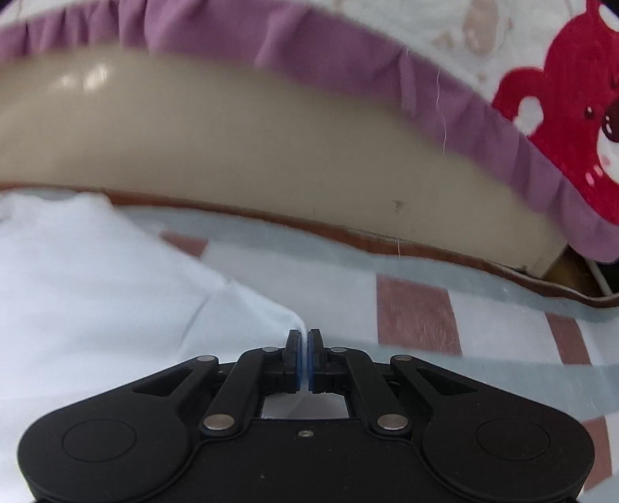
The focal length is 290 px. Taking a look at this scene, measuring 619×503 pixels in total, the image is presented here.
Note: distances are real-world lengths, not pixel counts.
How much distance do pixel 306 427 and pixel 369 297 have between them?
211 mm

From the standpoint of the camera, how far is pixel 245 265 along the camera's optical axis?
0.25 m

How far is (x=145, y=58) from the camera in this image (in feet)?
0.60

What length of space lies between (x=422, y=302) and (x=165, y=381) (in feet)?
0.82

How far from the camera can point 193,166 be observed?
24.4 centimetres

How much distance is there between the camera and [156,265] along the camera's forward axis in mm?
190

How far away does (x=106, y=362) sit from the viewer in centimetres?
13.5

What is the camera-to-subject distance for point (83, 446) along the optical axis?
1.42 inches

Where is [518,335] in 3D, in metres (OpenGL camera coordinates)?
(0.237, -0.090, -0.265)

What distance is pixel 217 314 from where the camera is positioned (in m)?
0.17

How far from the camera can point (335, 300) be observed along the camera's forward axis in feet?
0.81

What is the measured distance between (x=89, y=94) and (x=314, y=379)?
0.32 m

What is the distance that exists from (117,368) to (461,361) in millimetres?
261

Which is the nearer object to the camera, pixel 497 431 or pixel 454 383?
pixel 497 431

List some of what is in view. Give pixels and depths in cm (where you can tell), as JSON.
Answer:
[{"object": "beige headboard", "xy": [231, 155], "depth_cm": 23.3}, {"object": "quilt", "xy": [566, 127]}]

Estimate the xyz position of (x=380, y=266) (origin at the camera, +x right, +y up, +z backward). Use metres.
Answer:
(0.072, -0.015, -0.295)

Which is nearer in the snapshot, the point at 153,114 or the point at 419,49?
the point at 419,49

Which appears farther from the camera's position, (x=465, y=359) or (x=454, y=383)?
(x=465, y=359)
